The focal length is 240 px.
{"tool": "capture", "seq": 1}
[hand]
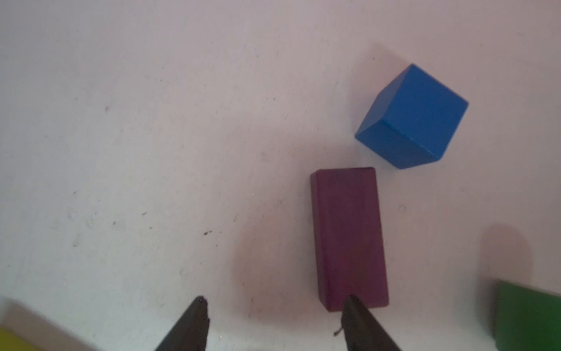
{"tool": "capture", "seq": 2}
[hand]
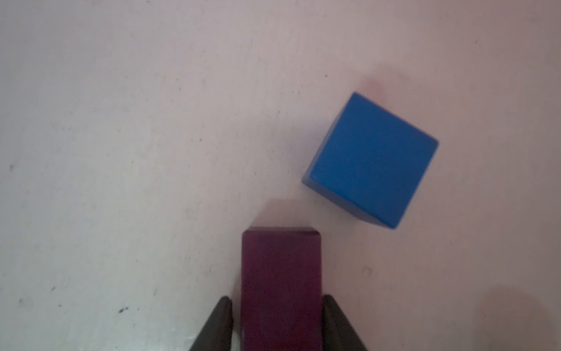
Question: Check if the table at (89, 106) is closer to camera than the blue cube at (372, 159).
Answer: no

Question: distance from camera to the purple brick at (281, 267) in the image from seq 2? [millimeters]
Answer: approx. 83 millimeters

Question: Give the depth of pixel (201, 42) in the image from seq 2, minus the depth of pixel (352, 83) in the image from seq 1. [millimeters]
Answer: -28 millimeters

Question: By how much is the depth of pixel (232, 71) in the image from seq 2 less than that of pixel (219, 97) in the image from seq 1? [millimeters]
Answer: 21 millimeters

